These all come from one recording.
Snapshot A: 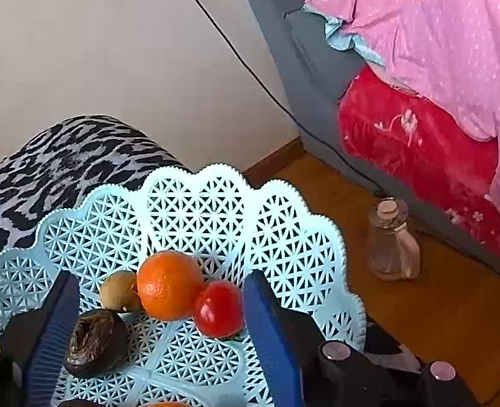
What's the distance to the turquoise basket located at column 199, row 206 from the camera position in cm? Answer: about 22.1 centimeters
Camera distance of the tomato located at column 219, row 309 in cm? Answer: about 17.5 centimeters
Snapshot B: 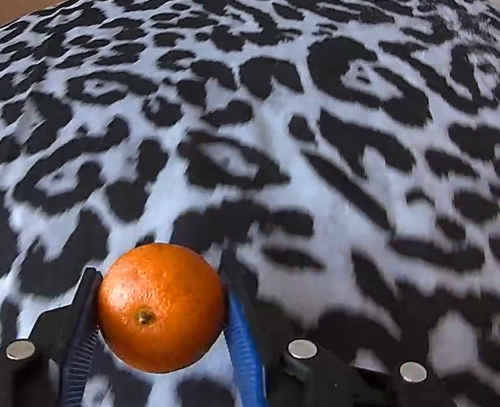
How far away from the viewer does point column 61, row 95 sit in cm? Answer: about 24.0 centimeters
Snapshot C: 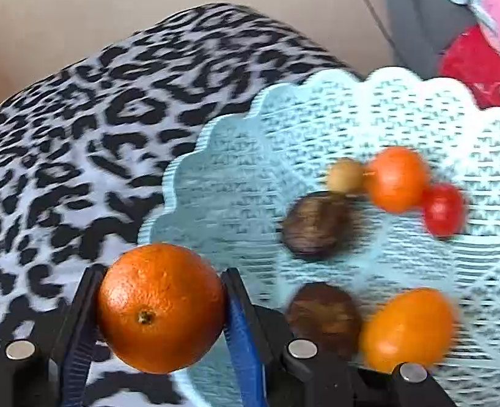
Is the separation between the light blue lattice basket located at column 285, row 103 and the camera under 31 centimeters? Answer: yep
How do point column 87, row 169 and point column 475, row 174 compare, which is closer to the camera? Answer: point column 475, row 174
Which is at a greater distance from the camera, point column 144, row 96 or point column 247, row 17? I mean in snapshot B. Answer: point column 247, row 17
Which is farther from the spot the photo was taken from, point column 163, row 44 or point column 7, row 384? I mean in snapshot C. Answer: point column 163, row 44
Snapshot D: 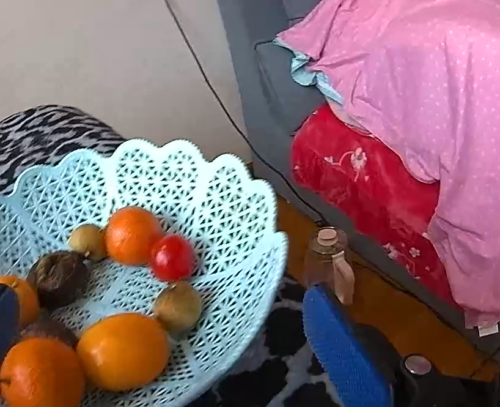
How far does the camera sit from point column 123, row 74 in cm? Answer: about 114.5 centimeters
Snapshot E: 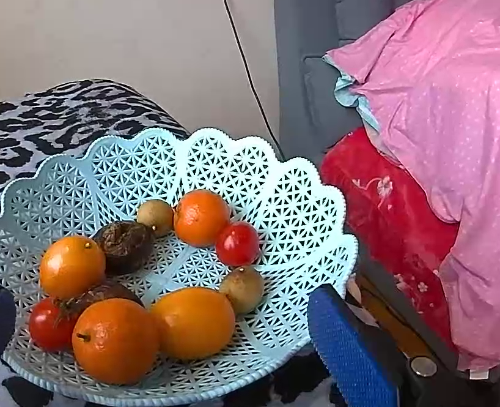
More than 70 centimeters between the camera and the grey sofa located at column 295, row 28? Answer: yep
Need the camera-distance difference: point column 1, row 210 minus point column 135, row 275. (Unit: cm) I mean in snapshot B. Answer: about 8.5 centimeters
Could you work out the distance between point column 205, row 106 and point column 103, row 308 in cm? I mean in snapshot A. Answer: about 113.0 centimeters
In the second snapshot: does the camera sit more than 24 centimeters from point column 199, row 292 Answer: nope
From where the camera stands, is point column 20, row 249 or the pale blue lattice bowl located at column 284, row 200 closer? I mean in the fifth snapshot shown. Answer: point column 20, row 249
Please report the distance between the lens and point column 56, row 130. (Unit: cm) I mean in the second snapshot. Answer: about 21.7 centimeters
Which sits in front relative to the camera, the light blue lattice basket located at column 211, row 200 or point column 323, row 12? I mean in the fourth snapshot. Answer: the light blue lattice basket located at column 211, row 200
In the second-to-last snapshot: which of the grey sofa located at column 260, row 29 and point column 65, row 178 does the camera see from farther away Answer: the grey sofa located at column 260, row 29
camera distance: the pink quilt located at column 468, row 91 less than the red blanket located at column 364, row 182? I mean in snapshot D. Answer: yep
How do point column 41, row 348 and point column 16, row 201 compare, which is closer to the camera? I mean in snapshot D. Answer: point column 41, row 348
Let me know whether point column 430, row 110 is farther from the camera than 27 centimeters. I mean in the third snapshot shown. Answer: nope
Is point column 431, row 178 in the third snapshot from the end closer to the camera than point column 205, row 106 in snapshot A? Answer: yep
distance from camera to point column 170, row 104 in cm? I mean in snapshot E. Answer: about 125.1 centimeters
